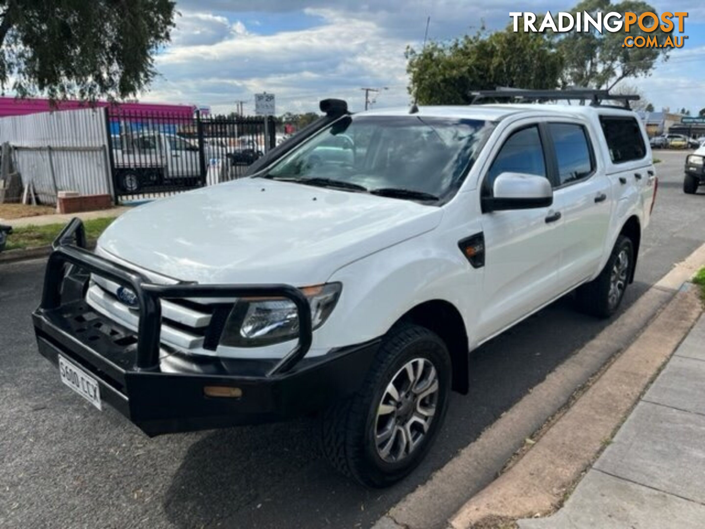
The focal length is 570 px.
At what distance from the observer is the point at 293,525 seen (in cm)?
257

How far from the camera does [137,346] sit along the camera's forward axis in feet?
7.38

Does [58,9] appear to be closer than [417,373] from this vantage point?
No

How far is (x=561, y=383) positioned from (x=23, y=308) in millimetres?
4877

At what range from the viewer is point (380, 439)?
265cm

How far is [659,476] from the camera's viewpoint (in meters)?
2.77

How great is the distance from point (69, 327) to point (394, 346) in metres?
1.53

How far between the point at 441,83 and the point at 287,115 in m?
31.6

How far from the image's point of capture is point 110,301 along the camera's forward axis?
9.04 ft

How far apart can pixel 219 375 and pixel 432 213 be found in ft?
4.41

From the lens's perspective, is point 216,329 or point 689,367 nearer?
point 216,329

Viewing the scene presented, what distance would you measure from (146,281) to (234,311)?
1.26 feet

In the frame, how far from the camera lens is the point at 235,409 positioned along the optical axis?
219 centimetres

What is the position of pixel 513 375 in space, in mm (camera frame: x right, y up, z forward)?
(1173, -803, 4156)

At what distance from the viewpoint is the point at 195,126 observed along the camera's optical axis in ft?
47.7

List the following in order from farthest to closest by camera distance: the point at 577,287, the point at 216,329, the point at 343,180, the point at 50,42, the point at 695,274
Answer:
the point at 50,42, the point at 695,274, the point at 577,287, the point at 343,180, the point at 216,329

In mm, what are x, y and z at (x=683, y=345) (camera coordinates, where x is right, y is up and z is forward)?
(2603, -634, 4496)

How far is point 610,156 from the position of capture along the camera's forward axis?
4.92 metres

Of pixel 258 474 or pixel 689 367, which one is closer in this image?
pixel 258 474

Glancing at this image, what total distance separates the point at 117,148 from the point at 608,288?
11704 mm

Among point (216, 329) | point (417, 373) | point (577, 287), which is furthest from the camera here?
point (577, 287)

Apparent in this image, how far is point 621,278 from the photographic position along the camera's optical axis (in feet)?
17.8

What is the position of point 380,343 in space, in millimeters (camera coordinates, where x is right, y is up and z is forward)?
(121, -344, 2486)
